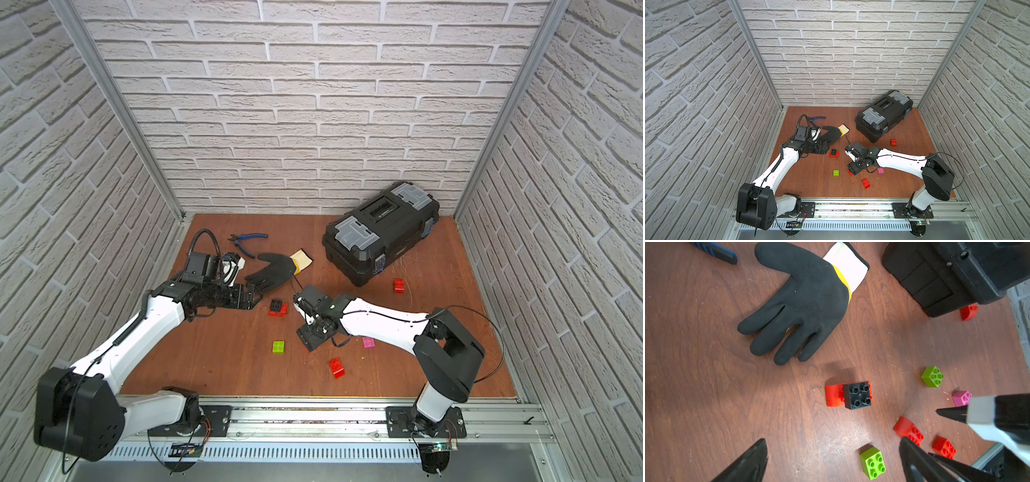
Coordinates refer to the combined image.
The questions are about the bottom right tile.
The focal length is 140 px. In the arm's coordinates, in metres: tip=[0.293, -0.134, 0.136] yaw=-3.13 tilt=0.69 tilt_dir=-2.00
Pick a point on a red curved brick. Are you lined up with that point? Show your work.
Red curved brick: at (833, 395)
Where the gripper would land, going straight down: (808, 411)
Gap right in the picture: about 0.036 m
Gap up in the picture: about 0.023 m
Picture right, in the arm's axes = (cos(yaw), sin(yaw)) = (cos(-3.13), sin(-3.13)) = (-1.000, -0.012)
Picture up, in the arm's axes = (-sin(yaw), cos(yaw)) = (0.012, -1.000)
Move = gap right * picture right + gap up * picture up = 0.036 * (-1.000, -0.012) + 0.023 * (0.012, -1.000) = (-0.036, -0.023) m
Goal = tip + move = (0.293, -0.134) + (-0.036, -0.023) = (0.257, -0.157) m
Distance to move = sqrt((-0.036)^2 + (-0.023)^2) = 0.043 m
Lined up (within 0.02 m)? 0.043 >= 0.02, so no
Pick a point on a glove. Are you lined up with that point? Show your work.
Glove: at (807, 304)
Where the gripper would land, going straight down: (808, 411)
Gap right in the picture: about -0.008 m
Gap up in the picture: about 0.157 m
Picture right, in the arm's axes = (cos(yaw), sin(yaw)) = (cos(-3.13), sin(-3.13)) = (-1.000, -0.012)
Picture up, in the arm's axes = (-sin(yaw), cos(yaw)) = (0.012, -1.000)
Move = gap right * picture right + gap up * picture up = -0.008 * (-1.000, -0.012) + 0.157 * (0.012, -1.000) = (0.010, -0.157) m
Goal = tip + move = (0.293, -0.134) + (0.010, -0.157) = (0.303, -0.291) m
Distance to move = sqrt(0.010^2 + (-0.157)^2) = 0.157 m
Lined up (within 0.02 m)? 0.157 >= 0.02, so no
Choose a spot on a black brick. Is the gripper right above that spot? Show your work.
Black brick: at (857, 395)
Where the gripper would land, going straight down: (808, 411)
Gap right in the picture: about 0.055 m
Gap up in the picture: about 0.024 m
Picture right, in the arm's axes = (cos(yaw), sin(yaw)) = (cos(-3.13), sin(-3.13)) = (-1.000, -0.012)
Picture up, in the arm's axes = (-sin(yaw), cos(yaw)) = (0.012, -1.000)
Move = gap right * picture right + gap up * picture up = 0.055 * (-1.000, -0.012) + 0.024 * (0.012, -1.000) = (-0.055, -0.025) m
Goal = tip + move = (0.293, -0.134) + (-0.055, -0.025) = (0.238, -0.159) m
Distance to move = sqrt((-0.055)^2 + (-0.025)^2) = 0.060 m
Lined up (within 0.02 m)? 0.060 >= 0.02, so no
